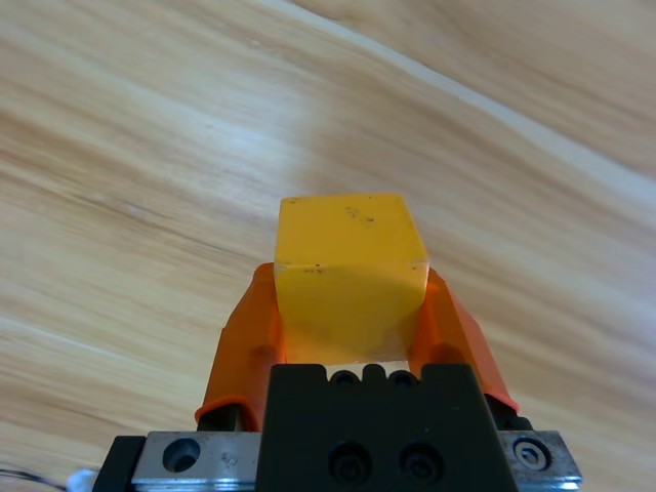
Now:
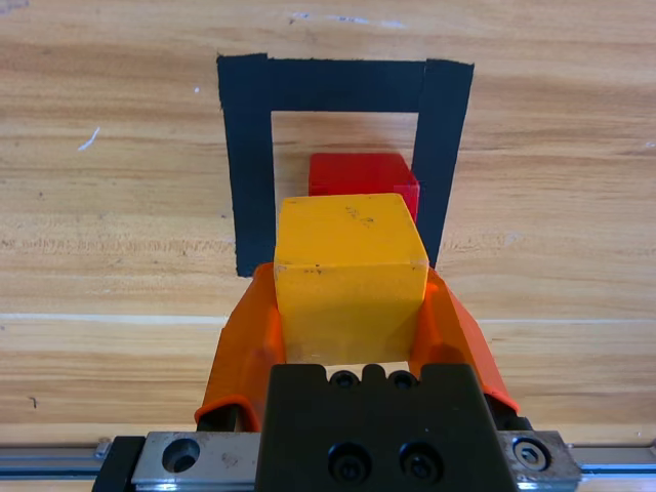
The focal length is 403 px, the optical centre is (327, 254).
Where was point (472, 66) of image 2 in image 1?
out of view
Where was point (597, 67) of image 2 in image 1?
[31, 109]
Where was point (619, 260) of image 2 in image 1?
[99, 296]
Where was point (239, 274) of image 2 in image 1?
out of view
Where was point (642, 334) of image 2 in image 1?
[140, 375]
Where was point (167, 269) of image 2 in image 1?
out of view
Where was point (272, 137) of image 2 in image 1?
out of view
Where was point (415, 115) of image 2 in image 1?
out of view
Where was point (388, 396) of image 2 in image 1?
on the gripper
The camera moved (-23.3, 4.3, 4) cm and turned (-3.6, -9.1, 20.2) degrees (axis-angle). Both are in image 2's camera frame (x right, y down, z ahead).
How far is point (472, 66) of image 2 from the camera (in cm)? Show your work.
Match in image 1: out of view, so can't triangulate
Estimated depth ≈ 16.0 cm
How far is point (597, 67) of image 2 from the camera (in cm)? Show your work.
Match in image 1: (31, 109)
Lens distortion: small
Corrected for the turn = (31, 109) rotated by (3.6, 9.1, -20.2) degrees = (83, 189)
Shift in x = 83 - 597 = -514 px
Pixels from centre = 83 - 327 = -244 px
Depth = (focal length * move right - pixels from centre * move ahead) / shift = (403 * (-23.3) - (-244) * 4) / (-514) = (-9389.9 - (-976)) / (-514) = -8413.9 / (-514) = 16.4 cm
